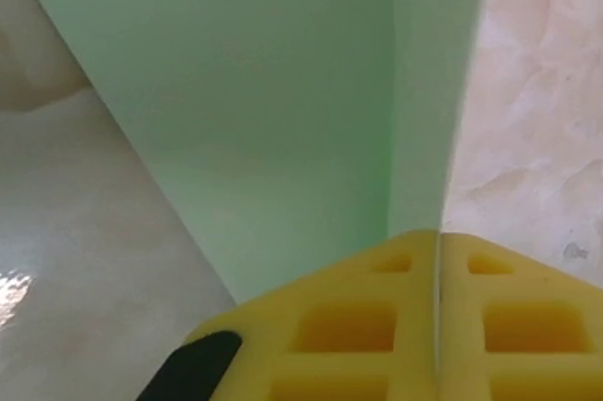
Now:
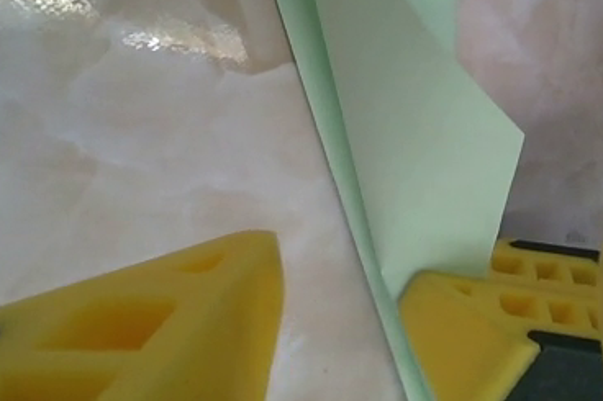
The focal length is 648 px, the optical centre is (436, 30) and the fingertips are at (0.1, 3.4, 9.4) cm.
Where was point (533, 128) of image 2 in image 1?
[515, 127]
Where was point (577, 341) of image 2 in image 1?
out of view
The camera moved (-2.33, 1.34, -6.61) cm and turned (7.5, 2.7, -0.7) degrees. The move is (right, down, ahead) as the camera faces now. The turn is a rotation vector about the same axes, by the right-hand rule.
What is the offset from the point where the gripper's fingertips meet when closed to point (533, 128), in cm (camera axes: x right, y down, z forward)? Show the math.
Same point in image 1: (515, 127)
Lens distortion: small
Without the rotation = (515, 127) rotated by (-7.5, -2.7, 0.7) degrees = (484, 216)
Shift in y = 216 − 128 = 88 px
Pixels from centre = 216 − 30 = 186 px
Depth = (focal length × move down − pixels from centre × move ahead) / shift = (648 × 1.34 − 186 × (-6.61)) / 88 = (868.32 − (-1229.46)) / 88 = 2097.78 / 88 = 23.8 cm
Right of the camera = (x − centre x) × depth / focal length = (533 − 436) × 23.8 / 648 = 3.6 cm
Down from the camera = (y − centre y) × depth / focal length = (128 − 30) × 23.8 / 648 = 3.6 cm
Offset = (right, down, depth) − fingertips = (3.6, 3.6, 23.8) − (0.1, 3.4, 9.4) = (3.5, 0.2, 14.4) cm
If I closed now, would that point be between the fingertips? no
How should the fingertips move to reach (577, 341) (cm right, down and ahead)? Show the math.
Same point in image 1: out of view, so can't triangulate
Estimated depth ≈ 14.7 cm
Right of the camera = (x − centre x) × depth / focal length = (577 − 436) × 14.7 / 648 = 3.2 cm
Down from the camera = (y − centre y) × depth / focal length = (341 − 30) × 14.7 / 648 = 7.1 cm
Offset = (right, down, depth) − fingertips = (3.2, 7.1, 14.7) − (0.1, 3.4, 9.4) = (3.1, 3.7, 5.3) cm
If I closed now, would that point be between the fingertips? no
